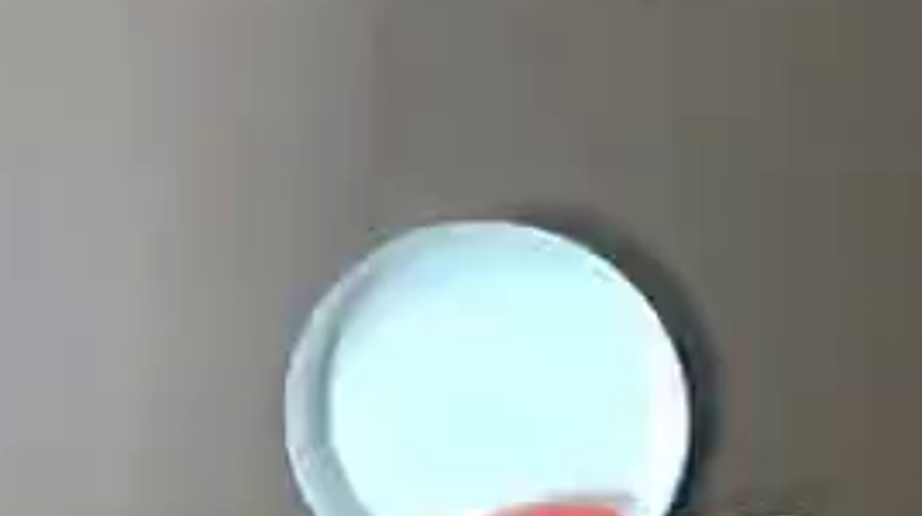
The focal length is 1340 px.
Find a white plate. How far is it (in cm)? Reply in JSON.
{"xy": [479, 373], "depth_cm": 62.7}
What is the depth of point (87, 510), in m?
0.639
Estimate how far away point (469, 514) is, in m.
0.634
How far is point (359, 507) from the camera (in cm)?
63.4
